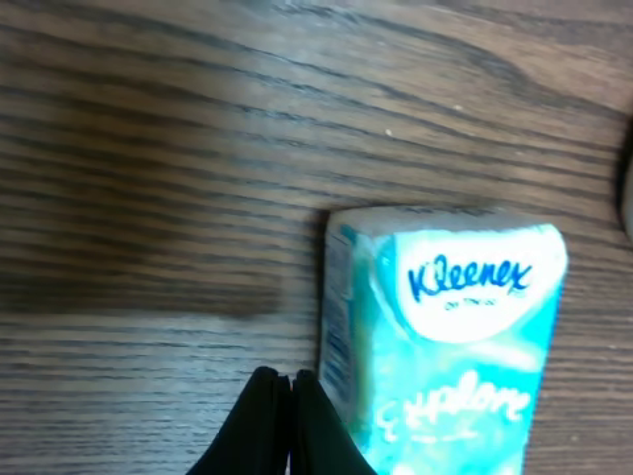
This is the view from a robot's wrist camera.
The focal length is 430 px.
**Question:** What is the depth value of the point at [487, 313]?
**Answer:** 96 millimeters

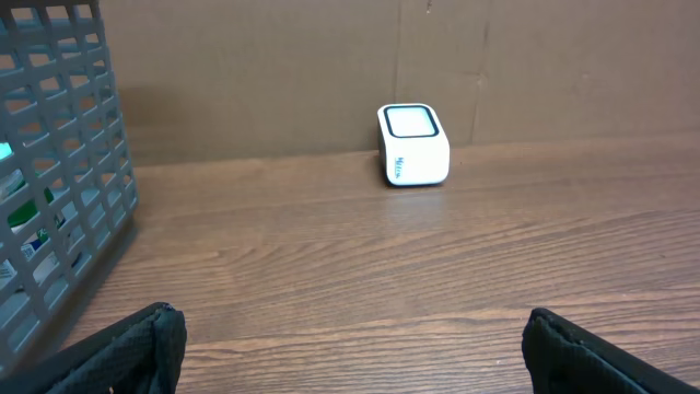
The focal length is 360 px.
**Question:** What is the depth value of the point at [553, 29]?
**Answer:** 574 millimeters

